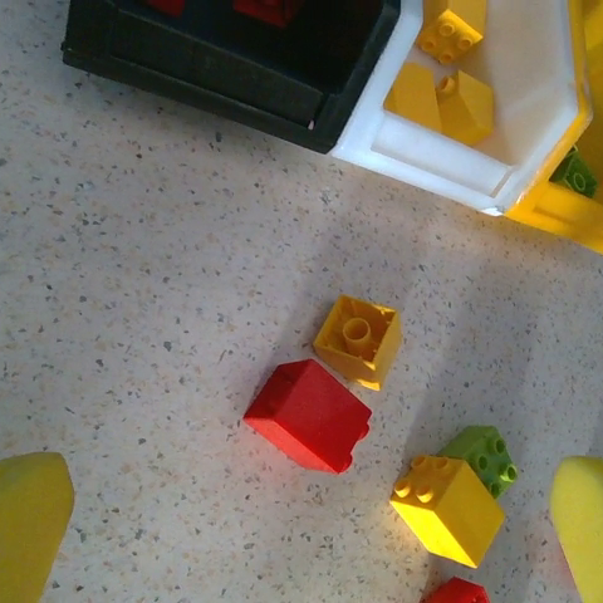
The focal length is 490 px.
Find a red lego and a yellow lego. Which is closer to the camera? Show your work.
Red lego: at (304, 411), depth: about 19.9 cm
Yellow lego: at (441, 499), depth: about 22.5 cm
Depths: 19.9 < 22.5
Closer: red lego
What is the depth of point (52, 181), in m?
0.198
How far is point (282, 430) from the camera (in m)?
0.197
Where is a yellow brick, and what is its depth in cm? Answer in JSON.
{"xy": [451, 30], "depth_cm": 30.3}
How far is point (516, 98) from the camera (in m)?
0.285
